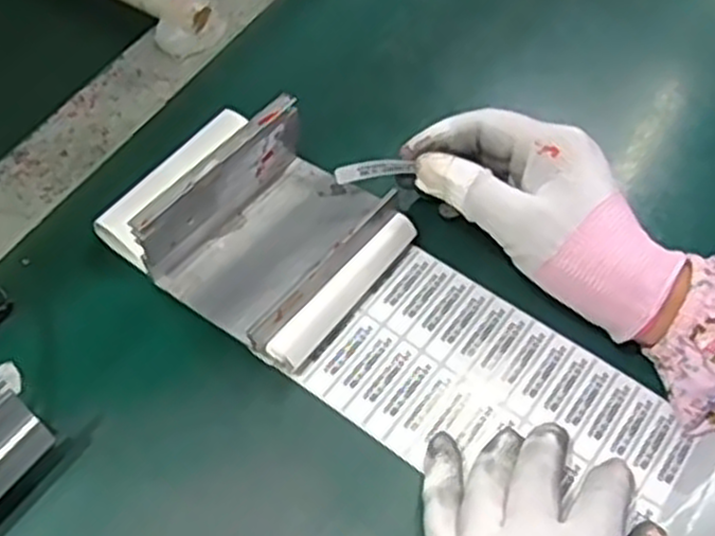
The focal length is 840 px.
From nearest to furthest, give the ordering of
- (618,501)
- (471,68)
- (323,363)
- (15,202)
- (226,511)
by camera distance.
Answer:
1. (618,501)
2. (226,511)
3. (323,363)
4. (15,202)
5. (471,68)

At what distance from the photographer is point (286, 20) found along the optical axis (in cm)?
54.8

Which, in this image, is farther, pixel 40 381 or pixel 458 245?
pixel 458 245

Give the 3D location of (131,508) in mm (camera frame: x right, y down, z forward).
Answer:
(-102, 108, 379)

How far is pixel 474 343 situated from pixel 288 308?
9.8cm

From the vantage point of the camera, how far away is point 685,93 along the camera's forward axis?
52.0 cm

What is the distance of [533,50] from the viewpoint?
54.9 cm

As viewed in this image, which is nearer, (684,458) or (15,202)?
(684,458)

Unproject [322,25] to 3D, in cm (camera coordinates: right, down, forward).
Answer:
(-2.3, -16.0, 55.1)

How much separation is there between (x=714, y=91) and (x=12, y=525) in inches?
18.24

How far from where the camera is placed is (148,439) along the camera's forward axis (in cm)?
39.6

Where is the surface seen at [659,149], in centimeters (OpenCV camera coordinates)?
(18.1, -7.1, 50.4)

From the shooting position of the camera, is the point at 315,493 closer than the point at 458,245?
Yes

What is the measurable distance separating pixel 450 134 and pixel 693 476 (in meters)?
0.20

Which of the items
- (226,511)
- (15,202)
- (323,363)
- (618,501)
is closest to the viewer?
(618,501)

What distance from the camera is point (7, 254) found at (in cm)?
45.1

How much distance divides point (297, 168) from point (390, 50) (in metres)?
0.12

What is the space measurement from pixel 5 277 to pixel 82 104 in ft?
0.42

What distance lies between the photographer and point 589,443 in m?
0.40

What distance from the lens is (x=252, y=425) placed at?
0.40 m

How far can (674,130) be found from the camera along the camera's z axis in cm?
50.7

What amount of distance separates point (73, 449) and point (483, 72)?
0.33 metres

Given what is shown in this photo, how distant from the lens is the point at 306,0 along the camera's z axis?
56.3cm
